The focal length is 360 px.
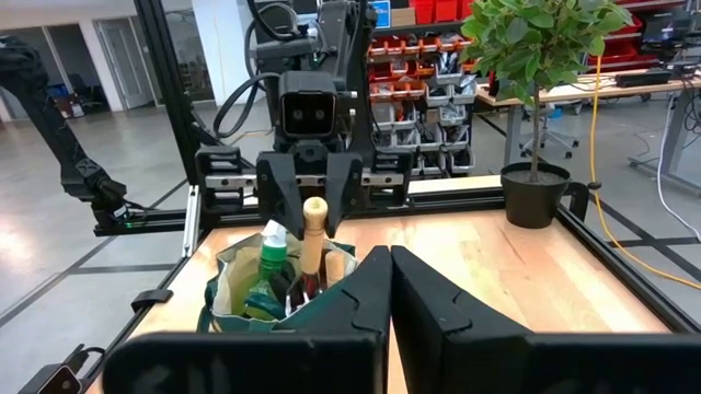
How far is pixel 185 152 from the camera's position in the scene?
723 millimetres

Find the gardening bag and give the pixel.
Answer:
[236,287]

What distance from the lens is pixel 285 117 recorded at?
300 mm

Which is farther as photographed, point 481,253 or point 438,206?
point 438,206

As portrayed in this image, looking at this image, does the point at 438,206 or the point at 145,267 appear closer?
the point at 438,206

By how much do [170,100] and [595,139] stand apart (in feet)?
13.926

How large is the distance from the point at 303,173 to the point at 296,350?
277mm

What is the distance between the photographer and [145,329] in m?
0.523

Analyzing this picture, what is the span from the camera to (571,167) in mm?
3030

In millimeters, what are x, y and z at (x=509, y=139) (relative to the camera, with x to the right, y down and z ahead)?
(1155, -454, 2594)

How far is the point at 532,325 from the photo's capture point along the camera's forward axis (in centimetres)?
45.8

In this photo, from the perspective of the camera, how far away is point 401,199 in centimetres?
33.7

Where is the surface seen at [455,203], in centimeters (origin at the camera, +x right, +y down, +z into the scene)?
(22.0, 0.4, 76.3)

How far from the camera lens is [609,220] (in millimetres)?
2270

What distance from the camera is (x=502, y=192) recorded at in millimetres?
777

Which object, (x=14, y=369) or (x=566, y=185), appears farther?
(x=14, y=369)

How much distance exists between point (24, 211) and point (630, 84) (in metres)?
5.197

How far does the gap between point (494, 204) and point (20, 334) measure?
7.917 feet
